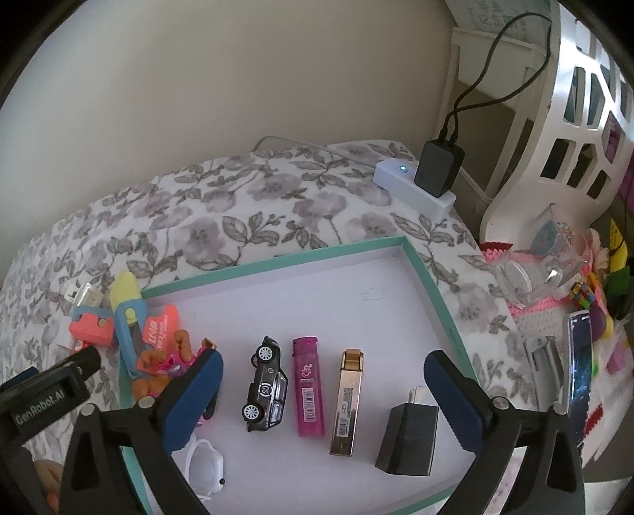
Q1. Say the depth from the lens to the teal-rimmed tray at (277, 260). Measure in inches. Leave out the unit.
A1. 8.6

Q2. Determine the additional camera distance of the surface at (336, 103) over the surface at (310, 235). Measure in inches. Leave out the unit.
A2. 3.6

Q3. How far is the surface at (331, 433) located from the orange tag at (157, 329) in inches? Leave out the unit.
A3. 6.8

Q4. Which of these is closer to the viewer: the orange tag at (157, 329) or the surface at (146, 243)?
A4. orange tag at (157, 329)

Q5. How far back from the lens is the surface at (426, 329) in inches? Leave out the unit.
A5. 8.1

